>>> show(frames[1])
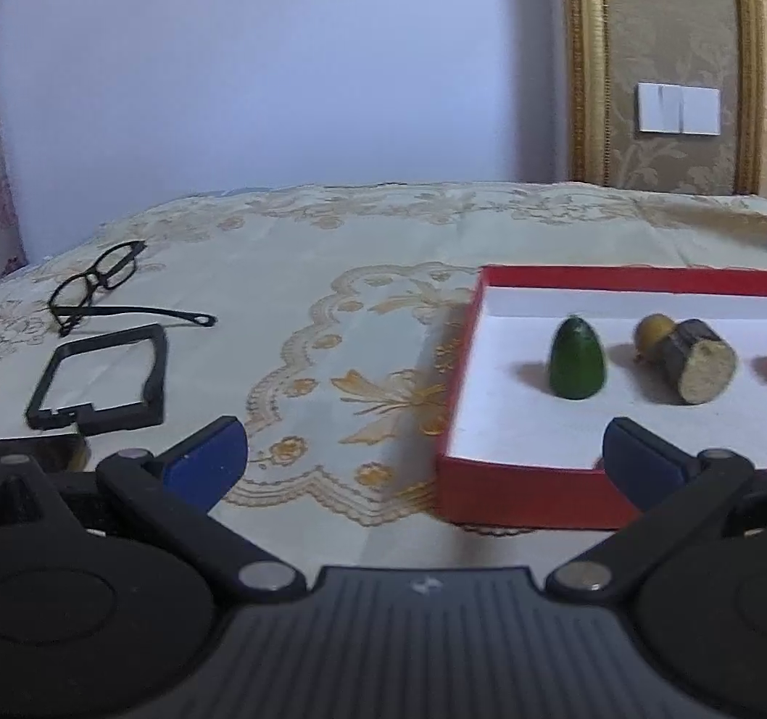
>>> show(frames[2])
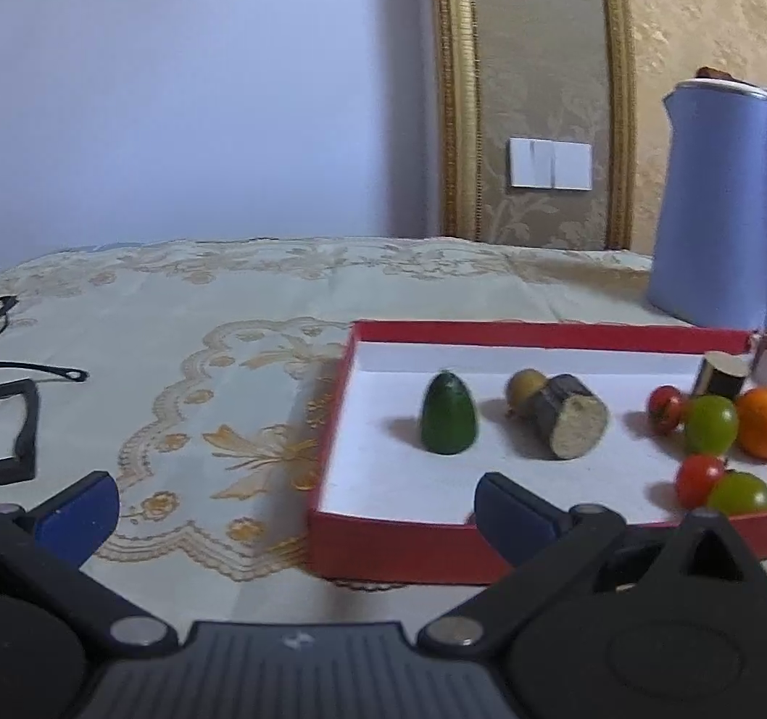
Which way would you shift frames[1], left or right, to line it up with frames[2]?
left

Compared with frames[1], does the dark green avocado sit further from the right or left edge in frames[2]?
right

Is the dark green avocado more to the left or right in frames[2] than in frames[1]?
left

